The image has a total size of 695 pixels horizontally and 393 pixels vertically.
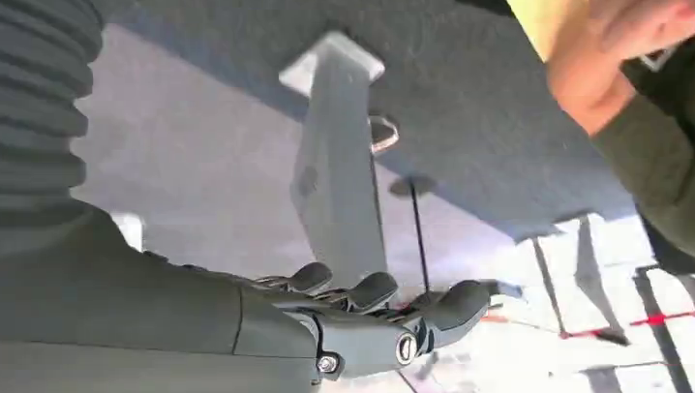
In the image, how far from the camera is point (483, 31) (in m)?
1.463

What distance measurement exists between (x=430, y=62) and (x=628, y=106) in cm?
112.5

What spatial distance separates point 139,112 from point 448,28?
50.98 inches

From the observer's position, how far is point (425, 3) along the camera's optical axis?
1351mm

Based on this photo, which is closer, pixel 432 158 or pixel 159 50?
pixel 159 50

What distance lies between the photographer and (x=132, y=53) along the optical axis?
1495 mm

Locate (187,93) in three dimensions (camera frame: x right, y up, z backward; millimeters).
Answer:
(-640, 414, -1701)

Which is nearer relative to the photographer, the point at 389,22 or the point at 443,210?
the point at 389,22

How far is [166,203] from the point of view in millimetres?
2564

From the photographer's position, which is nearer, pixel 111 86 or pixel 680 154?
pixel 680 154

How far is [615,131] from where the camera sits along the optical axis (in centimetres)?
55.9

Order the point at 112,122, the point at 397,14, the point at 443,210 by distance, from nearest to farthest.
the point at 397,14
the point at 112,122
the point at 443,210

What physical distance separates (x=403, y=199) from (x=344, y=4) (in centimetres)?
155.6

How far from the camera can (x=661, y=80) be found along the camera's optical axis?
684 mm

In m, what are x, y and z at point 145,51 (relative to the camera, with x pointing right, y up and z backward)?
(-0.708, 0.509, -1.492)

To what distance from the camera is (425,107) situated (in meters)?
1.860

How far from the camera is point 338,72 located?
1.532m

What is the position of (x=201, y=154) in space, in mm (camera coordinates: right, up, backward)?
(-719, 209, -2102)

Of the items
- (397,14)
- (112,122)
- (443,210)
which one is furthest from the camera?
(443,210)

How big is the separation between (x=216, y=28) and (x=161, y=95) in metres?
0.441

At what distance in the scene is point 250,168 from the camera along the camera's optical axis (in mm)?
2262

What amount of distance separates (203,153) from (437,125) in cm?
115.2

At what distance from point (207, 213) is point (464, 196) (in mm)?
1664
